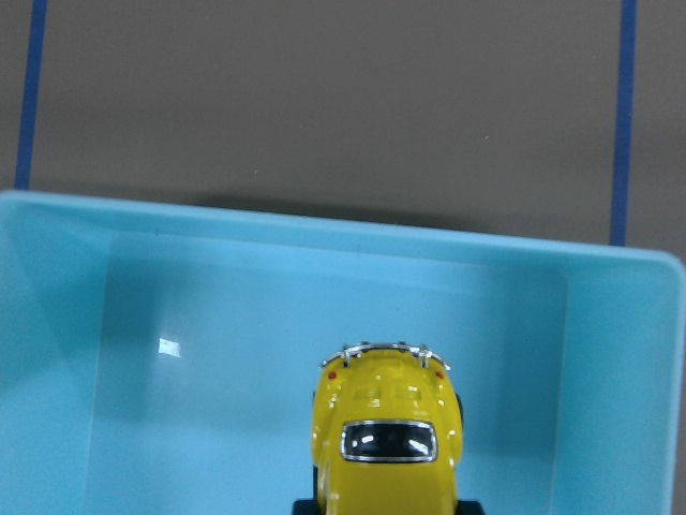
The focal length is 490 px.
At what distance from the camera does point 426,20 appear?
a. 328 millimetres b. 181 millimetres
a
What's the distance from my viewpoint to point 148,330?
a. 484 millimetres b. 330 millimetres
b
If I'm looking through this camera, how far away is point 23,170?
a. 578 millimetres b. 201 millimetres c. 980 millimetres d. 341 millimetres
d
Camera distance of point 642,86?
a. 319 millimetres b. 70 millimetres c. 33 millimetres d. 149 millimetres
a
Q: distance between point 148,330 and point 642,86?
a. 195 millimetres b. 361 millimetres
b
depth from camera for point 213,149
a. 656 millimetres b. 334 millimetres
b
